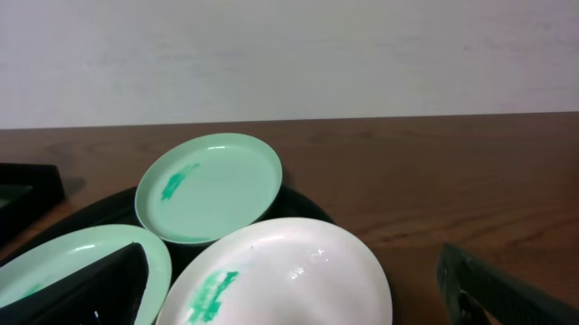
**Question:** In terms of distance to the camera, which is greater: pixel (x=84, y=97) or pixel (x=179, y=278)? Reply in plain English.
**Answer:** From the camera's viewpoint, the farther of pixel (x=84, y=97) and pixel (x=179, y=278) is pixel (x=84, y=97).

**Question:** For this image, is pixel (x=430, y=95) less than 10 inches away from the camera?
**Answer:** no

**Question:** How far away does pixel (x=204, y=117) sit from the point where this was shot? Reply in plain English.
**Answer:** From the lens, pixel (x=204, y=117) is about 24.6 inches away.

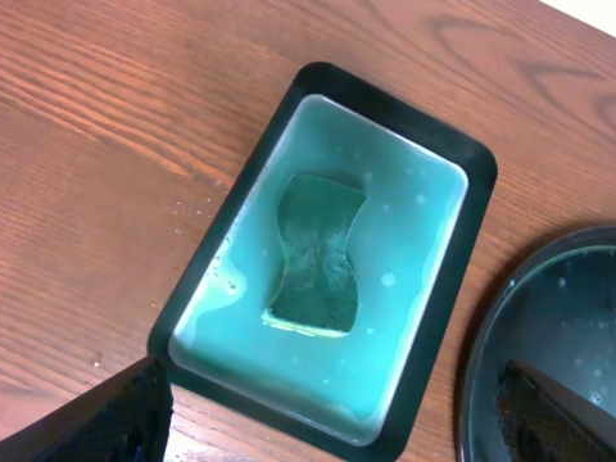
**Question:** In terms of distance to the camera, which is greater: pixel (x=602, y=63) or pixel (x=581, y=307)? Reply in plain English.
**Answer:** From the camera's viewpoint, the farther of pixel (x=602, y=63) and pixel (x=581, y=307) is pixel (x=602, y=63).

**Question:** For this image, is pixel (x=176, y=433) less than 26 inches away from the camera?
**Answer:** yes

**Question:** How far away does pixel (x=243, y=159) sit from the point where this was shot? Reply in plain English.
**Answer:** From the lens, pixel (x=243, y=159) is about 13.9 inches away.

